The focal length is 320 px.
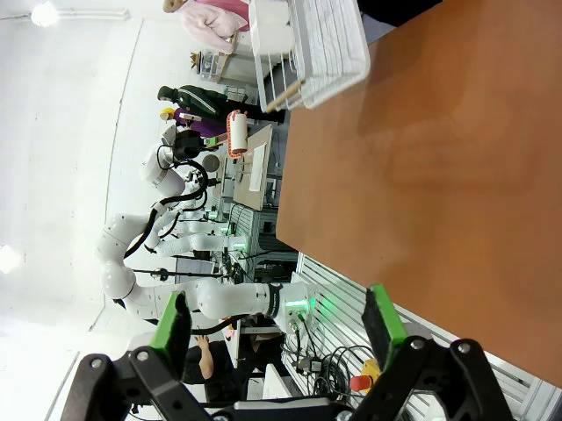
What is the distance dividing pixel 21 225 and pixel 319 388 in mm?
4843

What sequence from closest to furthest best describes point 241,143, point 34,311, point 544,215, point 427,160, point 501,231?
point 544,215 → point 501,231 → point 427,160 → point 241,143 → point 34,311

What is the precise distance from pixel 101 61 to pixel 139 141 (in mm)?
1422

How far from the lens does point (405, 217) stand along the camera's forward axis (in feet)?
1.941

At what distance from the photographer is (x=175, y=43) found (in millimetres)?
4083

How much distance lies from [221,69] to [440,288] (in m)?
4.210

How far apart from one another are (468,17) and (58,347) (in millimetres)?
4405

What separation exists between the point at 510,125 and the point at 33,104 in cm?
531.6

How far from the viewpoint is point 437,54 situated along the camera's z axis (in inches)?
19.87

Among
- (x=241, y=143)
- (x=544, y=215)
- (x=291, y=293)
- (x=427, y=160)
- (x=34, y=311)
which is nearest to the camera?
(x=544, y=215)

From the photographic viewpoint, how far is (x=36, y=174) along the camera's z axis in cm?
363.6

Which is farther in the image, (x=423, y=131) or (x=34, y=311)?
(x=34, y=311)

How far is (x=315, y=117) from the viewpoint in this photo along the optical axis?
1.095 meters

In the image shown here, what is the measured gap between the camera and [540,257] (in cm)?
30.4

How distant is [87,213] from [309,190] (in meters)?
4.057

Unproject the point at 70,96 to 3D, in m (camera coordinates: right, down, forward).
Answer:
(-3.071, -1.746, 3.678)

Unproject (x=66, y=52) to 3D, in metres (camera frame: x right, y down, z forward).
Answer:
(-3.250, -2.486, 3.542)

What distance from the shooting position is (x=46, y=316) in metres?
3.502

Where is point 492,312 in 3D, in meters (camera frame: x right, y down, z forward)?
(0.299, 0.137, 0.368)

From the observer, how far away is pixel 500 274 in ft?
1.194

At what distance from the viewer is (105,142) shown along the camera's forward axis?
3.946m

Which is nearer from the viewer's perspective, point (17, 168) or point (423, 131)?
point (423, 131)
